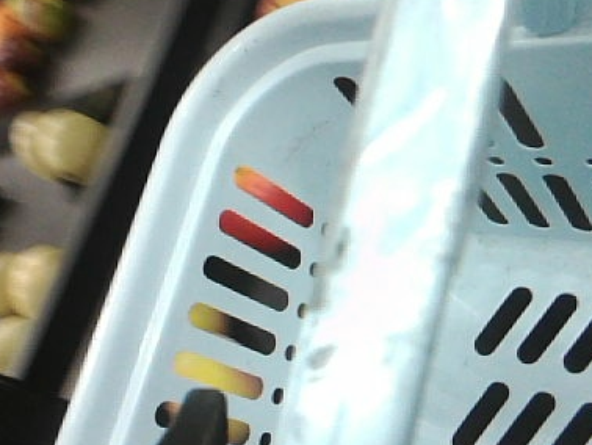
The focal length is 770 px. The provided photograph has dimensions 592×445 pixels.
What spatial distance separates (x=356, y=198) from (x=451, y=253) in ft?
0.038

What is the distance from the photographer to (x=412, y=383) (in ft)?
0.254

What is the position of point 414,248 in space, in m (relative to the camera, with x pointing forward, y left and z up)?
(0.079, -0.012, -0.003)

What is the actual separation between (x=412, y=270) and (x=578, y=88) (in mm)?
152

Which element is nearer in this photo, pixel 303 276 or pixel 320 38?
pixel 320 38

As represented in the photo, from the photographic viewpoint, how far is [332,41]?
9.08 inches

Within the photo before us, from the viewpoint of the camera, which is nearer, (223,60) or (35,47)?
(223,60)

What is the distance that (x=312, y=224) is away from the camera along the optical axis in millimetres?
281

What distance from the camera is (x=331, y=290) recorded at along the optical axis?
0.265ft

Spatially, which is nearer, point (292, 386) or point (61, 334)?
point (292, 386)

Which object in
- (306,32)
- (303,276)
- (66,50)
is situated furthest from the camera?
(66,50)

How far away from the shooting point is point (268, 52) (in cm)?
23.6

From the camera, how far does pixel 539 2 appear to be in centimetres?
18.9

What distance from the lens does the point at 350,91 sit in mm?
246

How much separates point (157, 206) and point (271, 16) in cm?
6.6

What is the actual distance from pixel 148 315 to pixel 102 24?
96.1cm

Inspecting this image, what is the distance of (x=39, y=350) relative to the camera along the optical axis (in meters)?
0.702

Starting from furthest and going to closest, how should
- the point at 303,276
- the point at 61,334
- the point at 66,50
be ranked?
the point at 66,50 > the point at 61,334 > the point at 303,276

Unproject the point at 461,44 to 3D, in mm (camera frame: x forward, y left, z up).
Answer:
(83, -17, 19)

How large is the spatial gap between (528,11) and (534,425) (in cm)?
16.5

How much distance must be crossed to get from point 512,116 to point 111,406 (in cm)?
14.6

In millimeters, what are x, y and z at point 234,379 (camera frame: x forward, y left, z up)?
(260, 21, -53)

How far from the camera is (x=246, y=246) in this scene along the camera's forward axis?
0.260 metres
